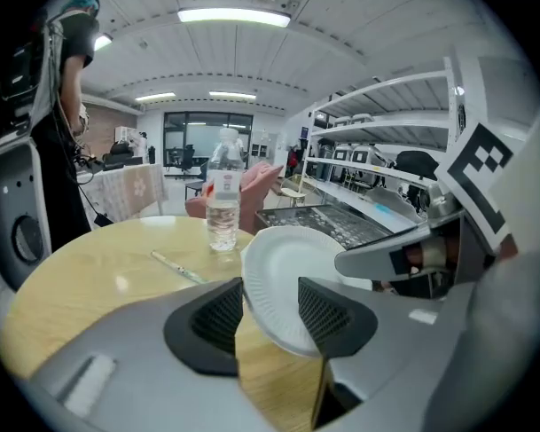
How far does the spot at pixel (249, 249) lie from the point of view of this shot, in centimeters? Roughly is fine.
11 cm
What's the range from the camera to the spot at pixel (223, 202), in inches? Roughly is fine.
10 in
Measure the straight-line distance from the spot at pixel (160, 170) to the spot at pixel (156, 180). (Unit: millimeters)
154 mm
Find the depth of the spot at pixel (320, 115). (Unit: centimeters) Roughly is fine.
512 cm
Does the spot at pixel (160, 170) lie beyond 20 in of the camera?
yes
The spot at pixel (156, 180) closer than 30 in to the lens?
no
